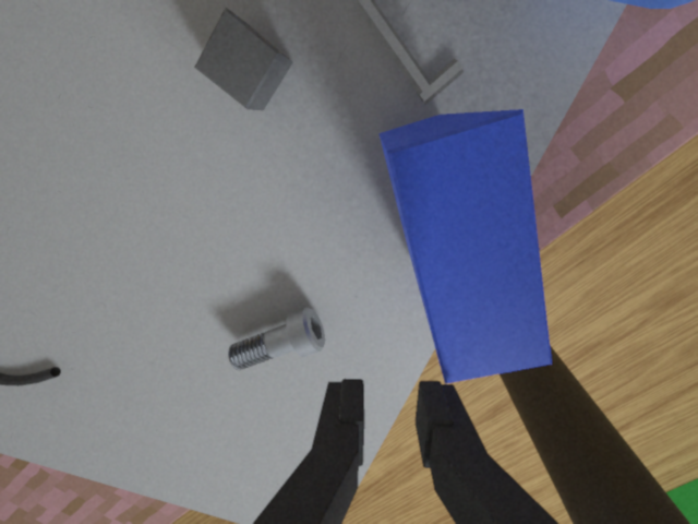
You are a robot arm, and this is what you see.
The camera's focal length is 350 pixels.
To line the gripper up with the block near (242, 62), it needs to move 5.4cm left.
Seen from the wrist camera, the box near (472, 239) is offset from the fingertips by 1.7cm right.
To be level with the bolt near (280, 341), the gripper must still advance 8.1cm.
